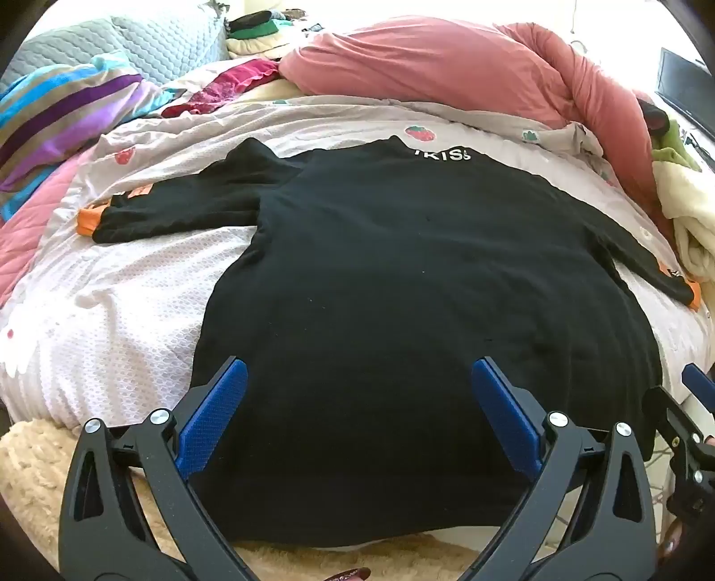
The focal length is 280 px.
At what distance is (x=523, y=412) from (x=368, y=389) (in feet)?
0.279

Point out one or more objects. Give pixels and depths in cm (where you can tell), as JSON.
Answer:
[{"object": "striped blanket", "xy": [58, 112]}, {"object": "pink duvet", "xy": [424, 62], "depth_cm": 43.2}, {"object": "pale quilt", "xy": [134, 285], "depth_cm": 18.7}, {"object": "fluffy cream throw", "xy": [26, 483]}]

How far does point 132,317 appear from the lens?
14.8 centimetres

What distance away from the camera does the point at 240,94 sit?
65.4cm

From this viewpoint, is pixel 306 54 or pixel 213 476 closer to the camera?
pixel 213 476

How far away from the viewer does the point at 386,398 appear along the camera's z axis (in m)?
0.138

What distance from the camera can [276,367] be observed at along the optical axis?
0.463ft

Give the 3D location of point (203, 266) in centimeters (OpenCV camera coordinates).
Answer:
(-12.7, -1.6, 20.4)

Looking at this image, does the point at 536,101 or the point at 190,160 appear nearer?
the point at 190,160

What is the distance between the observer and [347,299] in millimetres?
177

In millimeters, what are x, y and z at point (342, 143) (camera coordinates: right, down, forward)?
(-21, -215, 378)

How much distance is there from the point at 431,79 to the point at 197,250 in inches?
22.08

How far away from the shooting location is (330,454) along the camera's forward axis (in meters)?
0.120

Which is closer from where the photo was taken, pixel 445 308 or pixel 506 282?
pixel 445 308

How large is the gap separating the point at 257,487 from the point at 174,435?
77mm

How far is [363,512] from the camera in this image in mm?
105

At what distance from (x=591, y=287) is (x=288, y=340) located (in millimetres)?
286

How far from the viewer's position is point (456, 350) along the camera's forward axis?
0.519 ft
